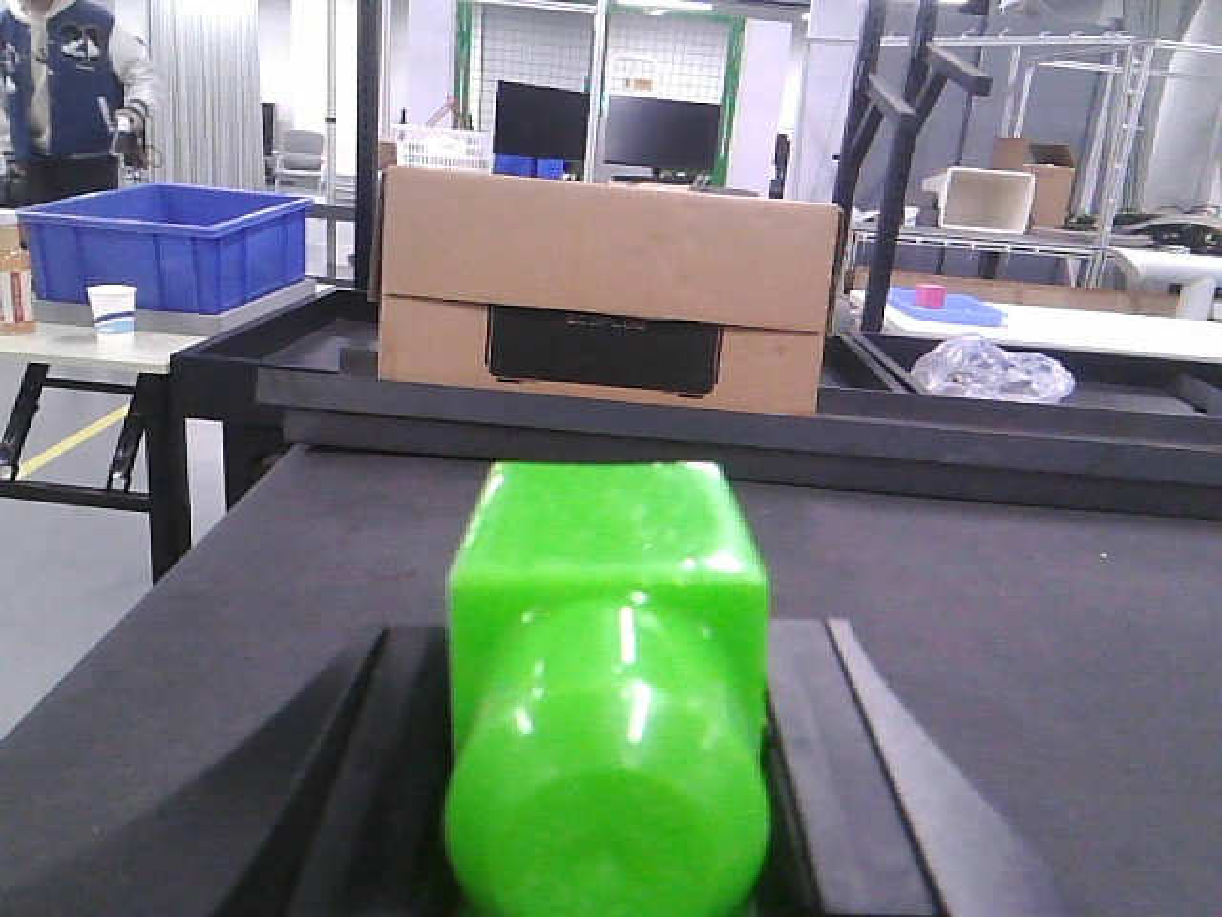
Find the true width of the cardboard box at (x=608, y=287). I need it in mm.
210mm

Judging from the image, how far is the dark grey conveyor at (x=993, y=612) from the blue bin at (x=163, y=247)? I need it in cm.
124.3cm

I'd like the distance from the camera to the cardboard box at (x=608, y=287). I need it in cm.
93.7cm

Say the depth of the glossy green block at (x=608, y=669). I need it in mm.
82mm

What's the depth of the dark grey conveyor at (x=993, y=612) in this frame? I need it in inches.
29.6in

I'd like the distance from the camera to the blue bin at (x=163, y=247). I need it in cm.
142.5cm

